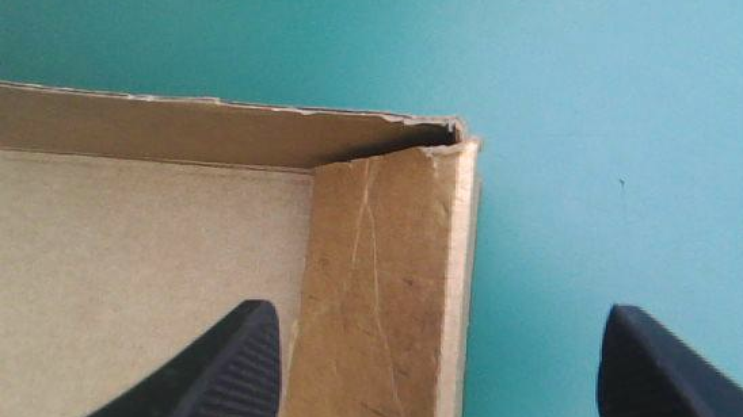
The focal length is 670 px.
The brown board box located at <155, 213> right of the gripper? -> no
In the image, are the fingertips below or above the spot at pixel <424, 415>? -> above
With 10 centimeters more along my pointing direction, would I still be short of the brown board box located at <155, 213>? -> yes
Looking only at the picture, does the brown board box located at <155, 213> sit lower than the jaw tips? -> no
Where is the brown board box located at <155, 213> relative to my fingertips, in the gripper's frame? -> left by 11.8 centimeters, down by 4.2 centimeters, forward by 15.6 centimeters
